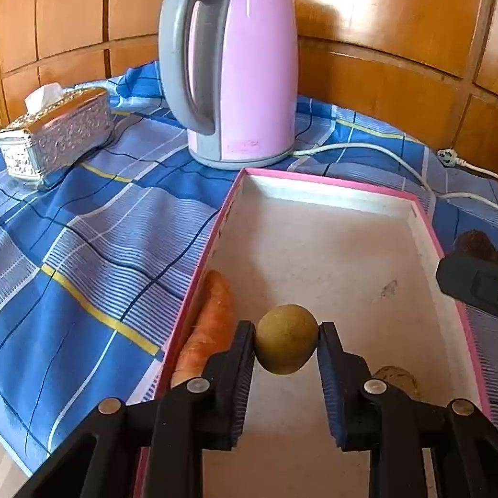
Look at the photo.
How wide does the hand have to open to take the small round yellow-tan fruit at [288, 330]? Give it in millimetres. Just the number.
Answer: 24
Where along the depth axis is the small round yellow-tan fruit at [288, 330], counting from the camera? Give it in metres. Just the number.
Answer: 0.107
